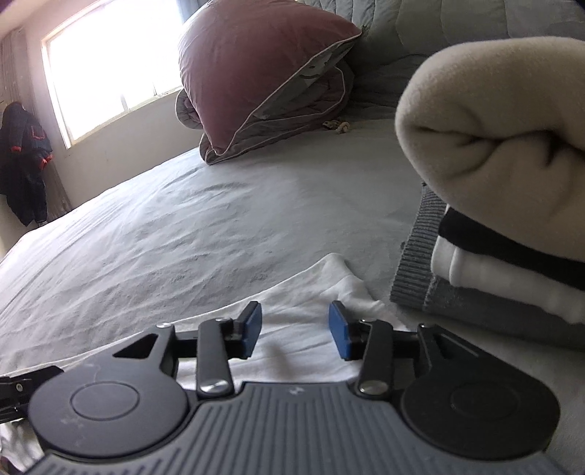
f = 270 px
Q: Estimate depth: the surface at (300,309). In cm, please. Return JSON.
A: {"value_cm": 17.9}
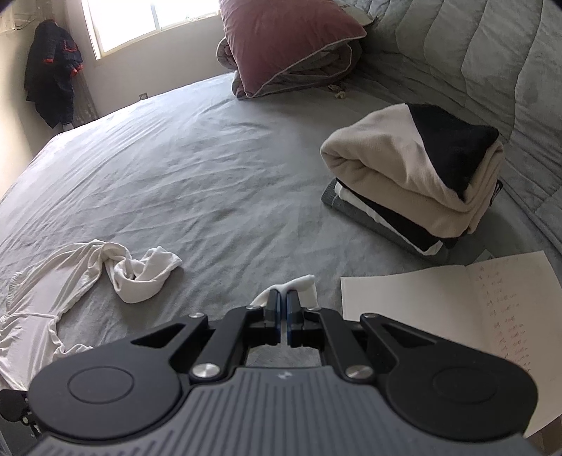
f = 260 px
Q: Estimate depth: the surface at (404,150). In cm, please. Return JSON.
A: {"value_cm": 22.9}
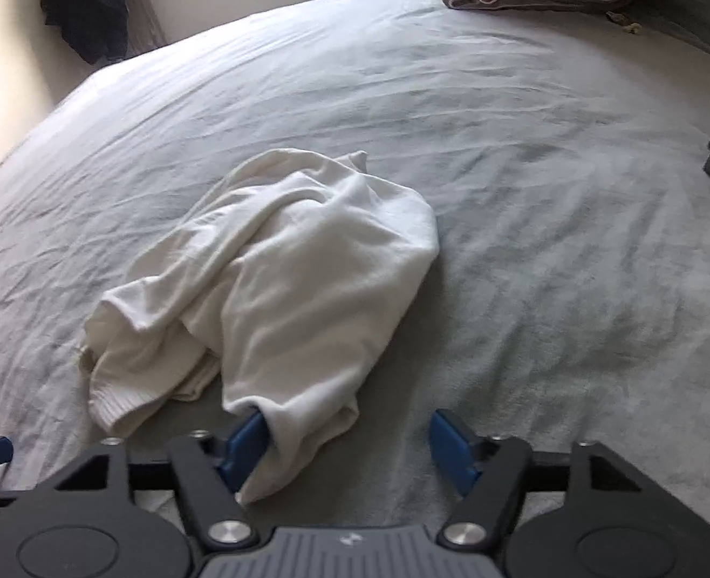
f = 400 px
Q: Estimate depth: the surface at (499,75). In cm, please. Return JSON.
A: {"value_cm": 37.9}
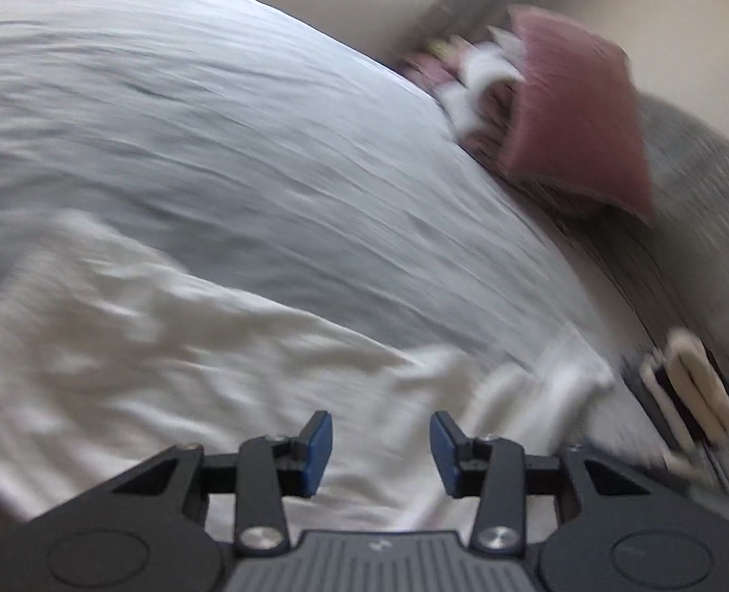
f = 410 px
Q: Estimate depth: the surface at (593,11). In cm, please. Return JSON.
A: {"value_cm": 162.7}
